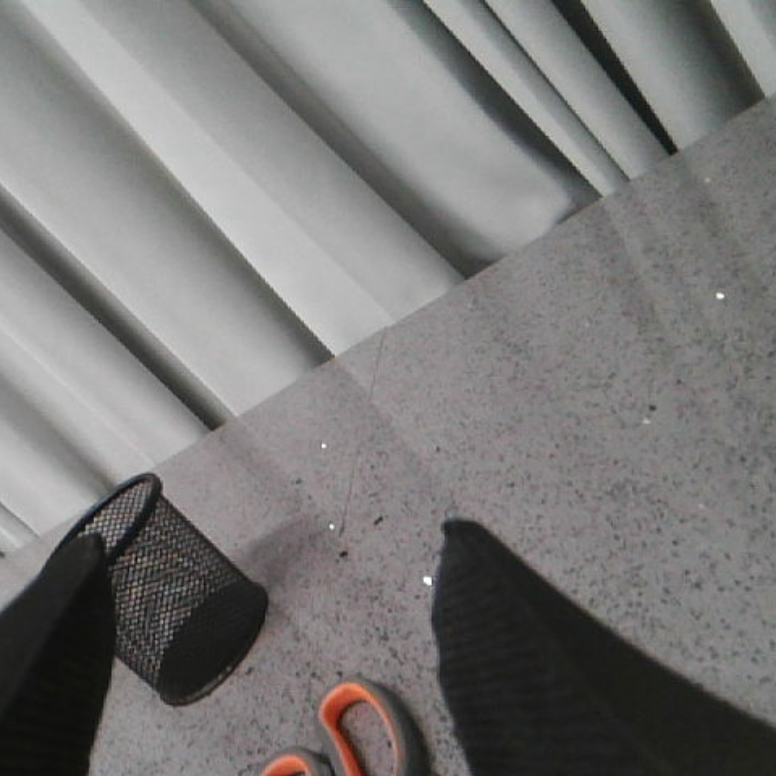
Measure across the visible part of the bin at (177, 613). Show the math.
Physical size ~ 11.6 cm
Edges: (86, 514), (234, 670)
Size in pixels = sqrt((234 - 86)**2 + (670 - 514)**2) = 215 px
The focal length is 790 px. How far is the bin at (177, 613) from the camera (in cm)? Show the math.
Depth = focal length * physical size / size in pixels = 790 * 11.6 / 215 = 42.6 cm
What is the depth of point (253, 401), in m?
0.72
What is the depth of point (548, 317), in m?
0.48
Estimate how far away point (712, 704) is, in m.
0.07
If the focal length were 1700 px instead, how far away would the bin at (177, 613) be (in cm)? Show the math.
Depth = focal length * physical size / size in pixels = 1700 * 11.6 / 215 = 91.7 cm
